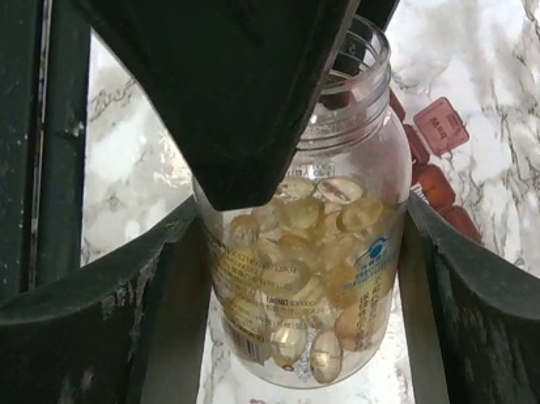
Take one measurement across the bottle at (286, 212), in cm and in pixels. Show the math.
True span ≈ 4.6 cm
Endpoints: (205, 229), (408, 188)
Span in the image = √((408 - 205)² + (229 - 188)²) = 207 px
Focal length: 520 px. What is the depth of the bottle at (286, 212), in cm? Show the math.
Distance from the camera = focal length × true span / span in the image = 520 × 4.6 / 207 = 11.6 cm
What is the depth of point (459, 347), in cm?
7.9
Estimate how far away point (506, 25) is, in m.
0.35
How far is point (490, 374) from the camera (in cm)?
6.4
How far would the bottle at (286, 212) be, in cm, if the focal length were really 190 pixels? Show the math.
Distance from the camera = focal length × true span / span in the image = 190 × 4.6 / 207 = 4.2 cm
